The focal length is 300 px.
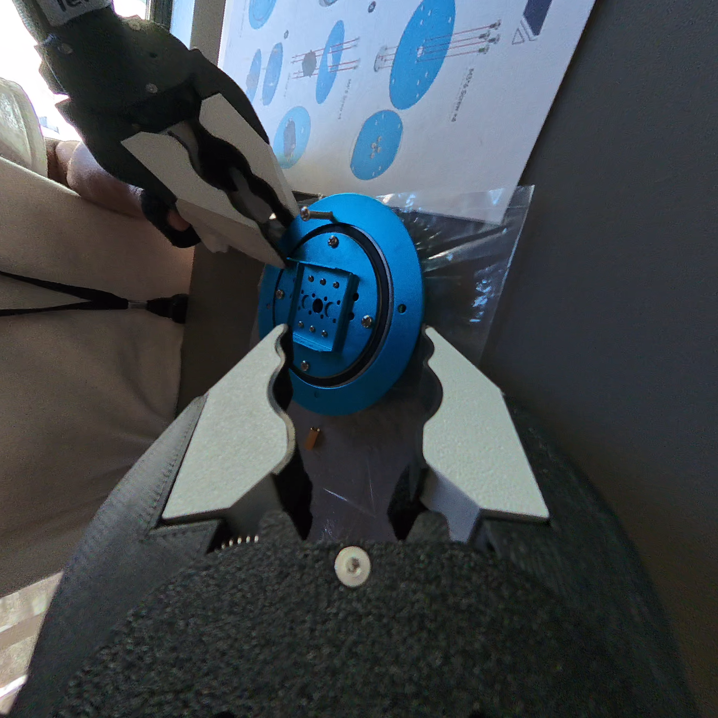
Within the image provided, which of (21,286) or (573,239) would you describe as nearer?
(573,239)

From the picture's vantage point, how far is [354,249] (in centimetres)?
15.6

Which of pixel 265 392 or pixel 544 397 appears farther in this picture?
pixel 544 397

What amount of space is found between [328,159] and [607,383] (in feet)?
0.632

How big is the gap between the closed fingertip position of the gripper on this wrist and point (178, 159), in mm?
138

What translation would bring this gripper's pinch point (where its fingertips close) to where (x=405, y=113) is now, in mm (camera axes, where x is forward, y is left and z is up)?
(6, -25, 114)

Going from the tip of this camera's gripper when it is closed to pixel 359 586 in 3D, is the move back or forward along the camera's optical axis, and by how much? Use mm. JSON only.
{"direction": "back", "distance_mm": 104}

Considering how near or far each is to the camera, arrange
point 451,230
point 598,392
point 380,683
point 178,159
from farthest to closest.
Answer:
point 178,159 > point 451,230 > point 598,392 > point 380,683

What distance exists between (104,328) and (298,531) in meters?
0.270

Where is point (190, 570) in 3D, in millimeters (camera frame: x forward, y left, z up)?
(49, 28, -35)

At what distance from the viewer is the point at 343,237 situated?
160mm

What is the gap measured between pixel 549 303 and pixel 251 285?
211mm

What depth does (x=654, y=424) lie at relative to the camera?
0.337 ft

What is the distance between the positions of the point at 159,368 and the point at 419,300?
1.003 feet

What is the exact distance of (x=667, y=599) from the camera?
10.1 centimetres

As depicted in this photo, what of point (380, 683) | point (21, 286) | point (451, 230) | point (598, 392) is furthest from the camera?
point (21, 286)

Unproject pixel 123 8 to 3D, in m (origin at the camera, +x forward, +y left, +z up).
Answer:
(1.315, 1.026, 1.532)

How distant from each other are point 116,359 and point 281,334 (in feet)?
0.902

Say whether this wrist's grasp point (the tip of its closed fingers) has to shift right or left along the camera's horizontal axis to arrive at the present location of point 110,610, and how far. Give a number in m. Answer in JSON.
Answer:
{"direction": "left", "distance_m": 0.039}

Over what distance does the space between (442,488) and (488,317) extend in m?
0.092

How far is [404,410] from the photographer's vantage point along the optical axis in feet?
0.529

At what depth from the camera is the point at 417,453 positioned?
0.074 metres

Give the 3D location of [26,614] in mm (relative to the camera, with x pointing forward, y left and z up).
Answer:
(1456, 1606, -1236)

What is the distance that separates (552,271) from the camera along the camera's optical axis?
0.395 ft

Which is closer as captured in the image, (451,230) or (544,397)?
(544,397)

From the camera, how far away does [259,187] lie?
0.183 m

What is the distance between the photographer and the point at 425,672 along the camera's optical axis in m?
0.039
